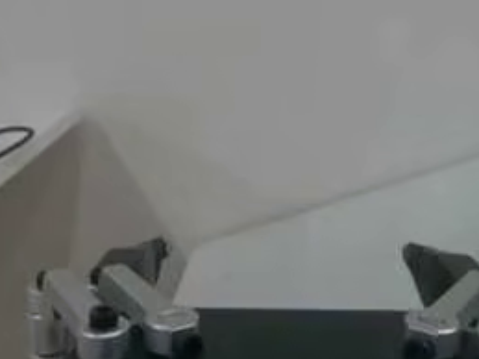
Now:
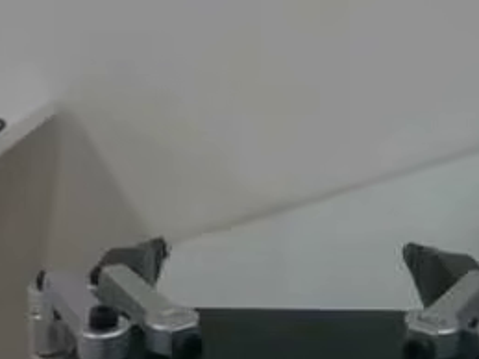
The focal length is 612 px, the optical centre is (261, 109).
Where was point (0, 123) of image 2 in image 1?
[29, 131]
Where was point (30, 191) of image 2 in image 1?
[56, 197]
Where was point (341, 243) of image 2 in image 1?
[359, 244]
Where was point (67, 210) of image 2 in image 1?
[92, 214]
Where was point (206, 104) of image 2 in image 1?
[225, 110]
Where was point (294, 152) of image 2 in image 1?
[312, 156]
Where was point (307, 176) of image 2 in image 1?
[325, 179]
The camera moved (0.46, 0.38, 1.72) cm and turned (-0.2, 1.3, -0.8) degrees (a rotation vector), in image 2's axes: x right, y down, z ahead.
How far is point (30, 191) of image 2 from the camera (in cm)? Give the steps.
Match in image 1: (56, 197)
Lens distortion: small
Without the rotation = (56, 197) rotated by (0.2, -1.3, 0.8) degrees = (39, 193)
Parallax in x = 39 - 30 = 9 px, too small to triangulate
Estimated depth ≈ 73.5 cm
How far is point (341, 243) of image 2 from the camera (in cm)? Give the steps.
Match in image 1: (359, 244)
Lens distortion: small
Without the rotation = (359, 244) rotated by (0.2, -1.3, 0.8) degrees = (343, 243)
Parallax in x = 343 - 341 = 2 px, too small to triangulate
Estimated depth ≈ 57.4 cm
